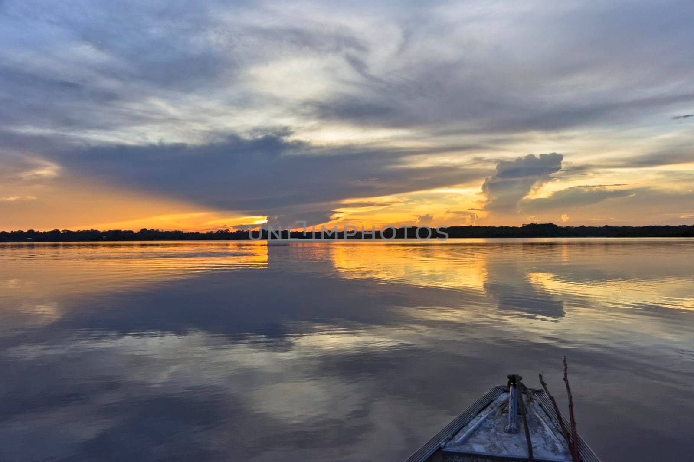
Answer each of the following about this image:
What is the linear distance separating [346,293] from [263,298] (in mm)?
3927

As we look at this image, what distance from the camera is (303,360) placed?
10078mm

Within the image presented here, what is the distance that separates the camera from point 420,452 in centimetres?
507

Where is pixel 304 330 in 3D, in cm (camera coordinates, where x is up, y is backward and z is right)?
(-305, -1329, -129)

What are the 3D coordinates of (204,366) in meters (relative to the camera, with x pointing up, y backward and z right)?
(-3.04, -9.75, -3.20)

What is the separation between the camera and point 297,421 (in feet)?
23.1

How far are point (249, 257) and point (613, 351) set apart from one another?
50.1 m

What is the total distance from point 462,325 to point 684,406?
656 centimetres

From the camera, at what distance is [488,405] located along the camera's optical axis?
6066mm

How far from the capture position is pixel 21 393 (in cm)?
833

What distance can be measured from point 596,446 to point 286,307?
12774 millimetres

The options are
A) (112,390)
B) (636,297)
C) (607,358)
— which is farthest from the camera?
(636,297)

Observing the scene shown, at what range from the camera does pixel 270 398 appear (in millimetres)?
7988

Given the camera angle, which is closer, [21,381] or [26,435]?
[26,435]

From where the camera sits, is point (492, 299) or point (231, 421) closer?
point (231, 421)

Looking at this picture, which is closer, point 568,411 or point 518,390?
point 518,390

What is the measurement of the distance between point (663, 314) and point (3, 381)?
61.8 ft

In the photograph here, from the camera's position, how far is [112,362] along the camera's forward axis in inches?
401

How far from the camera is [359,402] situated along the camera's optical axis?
25.4 feet

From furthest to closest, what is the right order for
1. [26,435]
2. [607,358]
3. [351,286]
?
[351,286], [607,358], [26,435]

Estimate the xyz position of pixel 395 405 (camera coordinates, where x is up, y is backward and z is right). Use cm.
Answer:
(-304, -758, 84)

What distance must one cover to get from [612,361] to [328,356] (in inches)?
255

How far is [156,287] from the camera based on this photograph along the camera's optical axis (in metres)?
23.7
